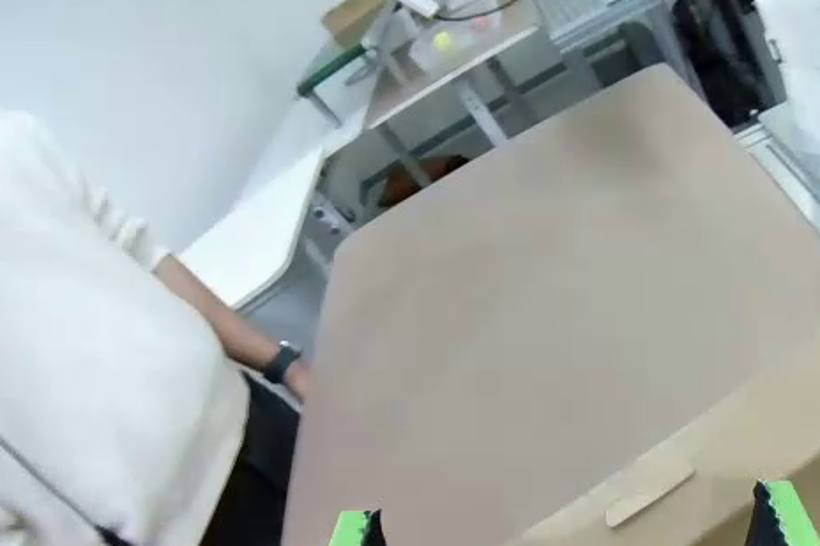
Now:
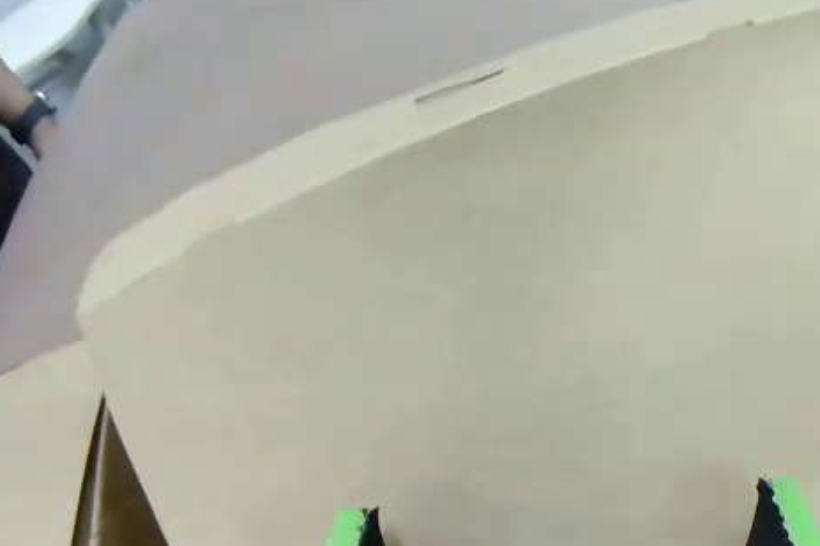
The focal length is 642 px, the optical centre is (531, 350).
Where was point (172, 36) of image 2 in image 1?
[390, 281]
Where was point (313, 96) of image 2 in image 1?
[532, 351]
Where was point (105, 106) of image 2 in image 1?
[350, 352]
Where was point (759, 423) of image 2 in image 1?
out of view
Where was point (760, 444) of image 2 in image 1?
out of view
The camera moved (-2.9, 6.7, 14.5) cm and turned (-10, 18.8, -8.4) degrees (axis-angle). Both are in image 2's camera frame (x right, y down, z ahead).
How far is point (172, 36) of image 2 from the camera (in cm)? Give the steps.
Match in image 1: (390, 281)
Lens distortion: too large to triangulate
Depth by eye: about 55.6 cm
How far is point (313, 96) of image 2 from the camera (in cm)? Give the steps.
Match in image 1: (532, 351)
Lens distortion: too large to triangulate
Depth by eye: about 42.0 cm
